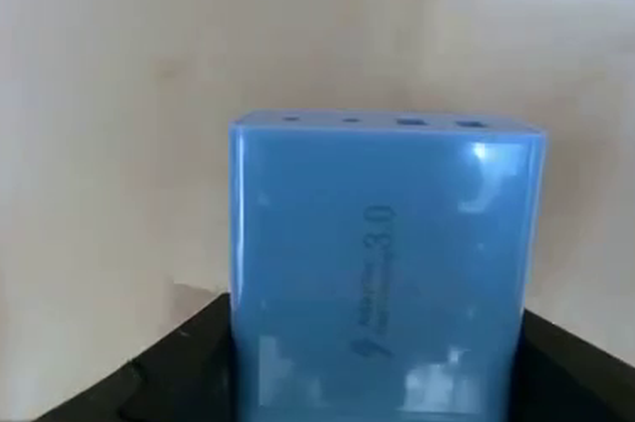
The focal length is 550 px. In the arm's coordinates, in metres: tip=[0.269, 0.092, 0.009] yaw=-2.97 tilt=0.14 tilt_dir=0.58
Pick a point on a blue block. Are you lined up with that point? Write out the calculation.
Blue block: pixel (380, 291)
Spot straight below the gripper: (362, 316)
Gap right in the picture ≈ 0.003 m
Gap up in the picture ≈ 0.019 m
Picture right, in the arm's axes = (cos(yaw), sin(yaw)) = (cos(-2.97), sin(-2.97)) = (-0.985, -0.171)
Picture up, in the arm's axes = (-sin(yaw), cos(yaw)) = (0.171, -0.985)
Move = gap right × picture right + gap up × picture up = 0.003 × (-0.985, -0.171) + 0.019 × (0.171, -0.985) = (0.000, -0.019) m
New position = tip + move = (0.269, 0.092) + (0.000, -0.019) = (0.269, 0.073) m
Length of the move = √(0.000² + (-0.019)²) = 0.019 m
Lined up (within 0.02 m)? 0.019 < 0.02, so yes
